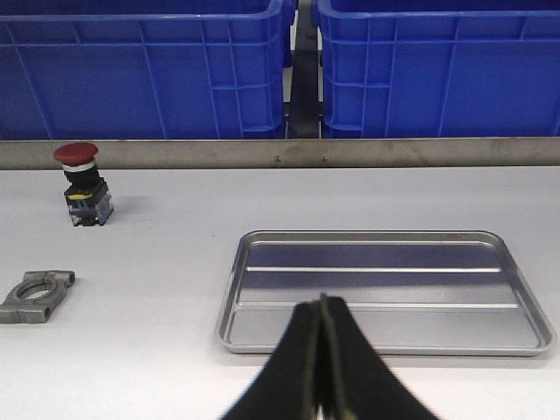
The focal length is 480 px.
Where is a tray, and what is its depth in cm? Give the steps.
Position in the image: (425, 293)
Endpoints: (226, 293), (531, 293)
Size in the image = 531 - 226 = 305 px
Physical size ≈ 23.9 cm
Depth = focal length × physical size / size in the image = 480 × 23.9 / 305 = 37.6 cm
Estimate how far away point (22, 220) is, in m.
0.497
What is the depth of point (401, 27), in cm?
50.8
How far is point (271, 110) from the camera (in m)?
0.577
